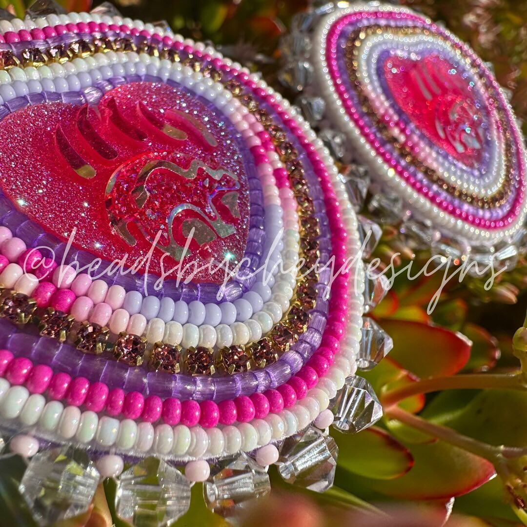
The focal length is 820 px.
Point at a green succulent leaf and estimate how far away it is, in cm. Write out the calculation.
Position in the image: (427, 474)
Edges: (338, 485), (492, 467)
Size in pixels = sqrt((492 - 338)^2 + (485 - 467)^2) = 155 px
True size ≈ 1.6 cm
Distance from the camera = focal length * true size / size in pixels = 820 * 1.6 / 155 = 8.5 cm
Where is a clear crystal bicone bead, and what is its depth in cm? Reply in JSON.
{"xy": [235, 486], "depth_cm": 7.2}
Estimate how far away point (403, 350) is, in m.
0.092
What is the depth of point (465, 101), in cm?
10.3
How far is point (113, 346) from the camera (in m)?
0.070
